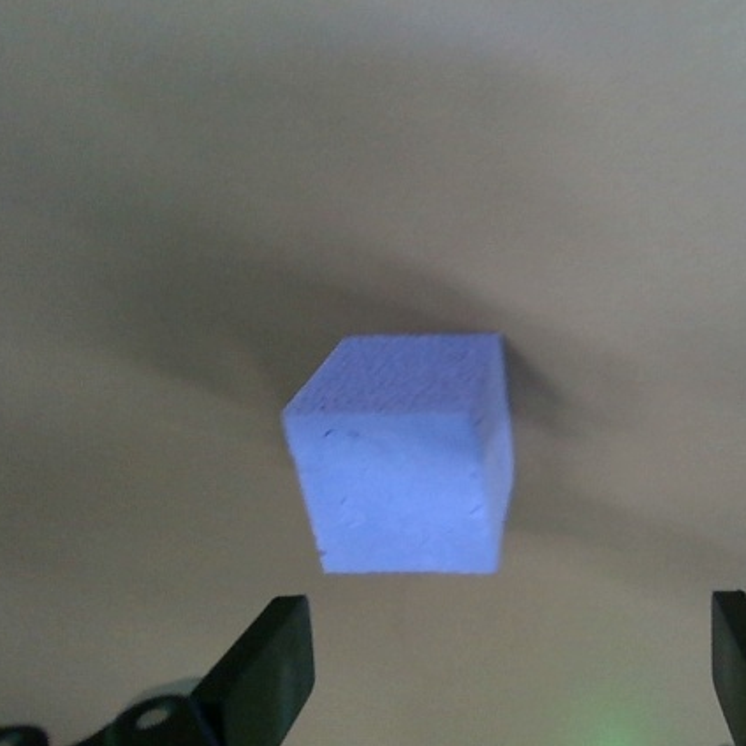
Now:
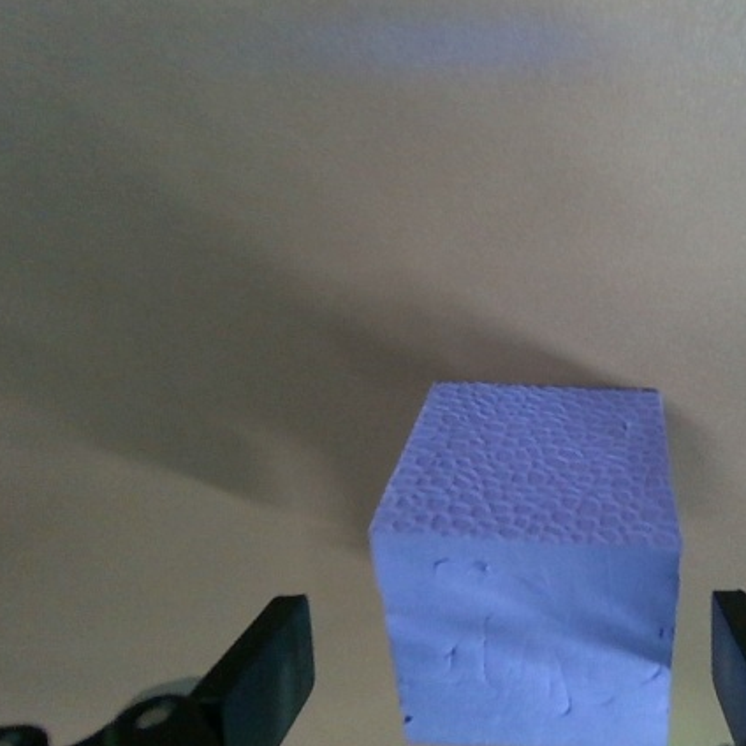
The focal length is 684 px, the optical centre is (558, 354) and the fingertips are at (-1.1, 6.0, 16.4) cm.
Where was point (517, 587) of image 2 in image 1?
[378, 448]
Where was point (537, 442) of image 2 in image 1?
[403, 365]
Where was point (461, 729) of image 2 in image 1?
[358, 559]
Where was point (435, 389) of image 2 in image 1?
[344, 339]
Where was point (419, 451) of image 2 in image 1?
[323, 374]
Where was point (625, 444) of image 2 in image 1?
[462, 362]
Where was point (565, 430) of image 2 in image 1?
[424, 357]
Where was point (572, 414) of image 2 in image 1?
[433, 348]
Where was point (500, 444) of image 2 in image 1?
[378, 367]
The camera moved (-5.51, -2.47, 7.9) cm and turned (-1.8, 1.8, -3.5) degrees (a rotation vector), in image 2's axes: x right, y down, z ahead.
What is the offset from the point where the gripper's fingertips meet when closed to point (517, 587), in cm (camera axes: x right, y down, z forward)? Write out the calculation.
Same point in image 1: (378, 448)
Lens distortion: small
Corrected for the turn = (378, 448) rotated by (1.8, -1.8, 3.5) degrees = (351, 415)
Disparity in y = 415 - 587 = -172 px
Pixels from centre = 415 - 354 = 61 px
Depth = (focal length · move down - pixels from centre · move ahead) / disparity = (684 · (-2.47) - 61 · 7.9) / (-172) = (-1689.48 - 481.9) / (-172) = -2171.38 / (-172) = 12.6 cm
Right of the camera = (x - centre x) · depth / focal length = (517 - 558) · 12.6 / 684 = -0.8 cm
Down from the camera = (y - centre y) · depth / focal length = (587 - 354) · 12.6 / 684 = 4.3 cm
Offset = (right, down, depth) - fingertips = (-0.8, 4.3, 12.6) - (-1.1, 6.0, 16.4) = (0.3, -1.7, -3.8) cm
Would the fingertips close on that exact spot? no
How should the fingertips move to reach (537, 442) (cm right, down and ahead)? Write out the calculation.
Same point in image 1: (403, 365)
Lens distortion: small
Corrected for the turn = (403, 365) rotated by (1.8, -1.8, 3.5) degrees = (380, 333)
Disparity in x = 380 - 537 = -157 px
Pixels from centre = 380 - 558 = -178 px
Depth = (focal length · move right - pixels from centre · move ahead) / disparity = (684 · (-5.51) - (-178) · 7.9) / (-157) = (-3768.84 - (-1406.2)) / (-157) = -2362.64 / (-157) = 15.0 cm
Right of the camera = (x - centre x) · depth / focal length = (537 - 558) · 15.0 / 684 = -0.5 cm
Down from the camera = (y - centre y) · depth / focal length = (442 - 354) · 15.0 / 684 = 1.9 cm
Offset = (right, down, depth) - fingertips = (-0.5, 1.9, 15.0) - (-1.1, 6.0, 16.4) = (0.6, -4.1, -1.4) cm
Would the fingertips close on that exact spot? no
